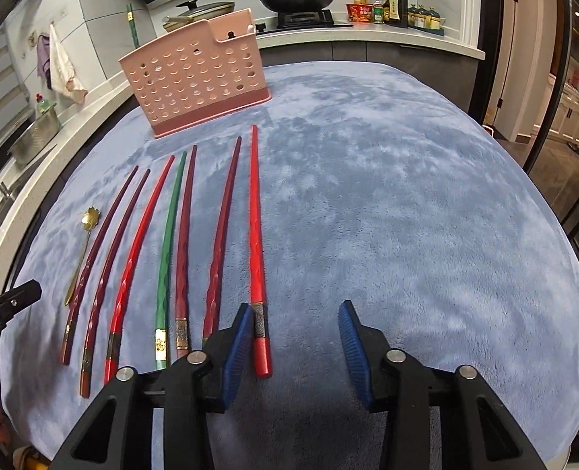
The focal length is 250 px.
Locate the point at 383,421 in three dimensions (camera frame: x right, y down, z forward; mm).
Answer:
(44, 87, 87)

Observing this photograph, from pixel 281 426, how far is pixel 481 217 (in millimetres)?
186

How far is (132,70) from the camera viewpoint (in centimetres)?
23.3

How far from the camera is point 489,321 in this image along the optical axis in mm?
101

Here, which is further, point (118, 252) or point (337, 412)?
point (118, 252)

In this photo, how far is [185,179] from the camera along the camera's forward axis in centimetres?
22.6

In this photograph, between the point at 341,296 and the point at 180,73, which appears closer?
the point at 341,296

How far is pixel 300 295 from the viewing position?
135 millimetres

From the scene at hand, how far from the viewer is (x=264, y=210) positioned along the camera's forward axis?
0.180m

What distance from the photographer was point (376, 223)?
0.156 metres

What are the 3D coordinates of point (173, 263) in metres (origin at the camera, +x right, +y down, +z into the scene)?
(-0.084, 0.020, 0.165)

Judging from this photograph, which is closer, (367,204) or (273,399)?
(273,399)

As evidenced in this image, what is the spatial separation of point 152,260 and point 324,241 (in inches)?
5.09

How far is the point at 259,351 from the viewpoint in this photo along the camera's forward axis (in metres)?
0.116

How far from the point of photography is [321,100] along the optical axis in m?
0.278

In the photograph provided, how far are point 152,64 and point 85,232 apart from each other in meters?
0.225

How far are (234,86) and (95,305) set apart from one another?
0.302m

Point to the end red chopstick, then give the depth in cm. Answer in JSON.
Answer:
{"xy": [257, 234], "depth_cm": 16.2}
